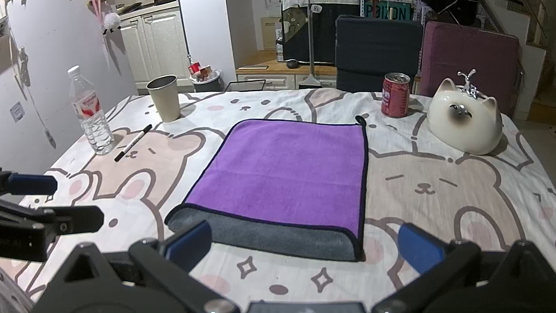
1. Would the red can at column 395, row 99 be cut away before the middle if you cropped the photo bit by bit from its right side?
yes
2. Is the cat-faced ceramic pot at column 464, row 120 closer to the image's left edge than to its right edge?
no
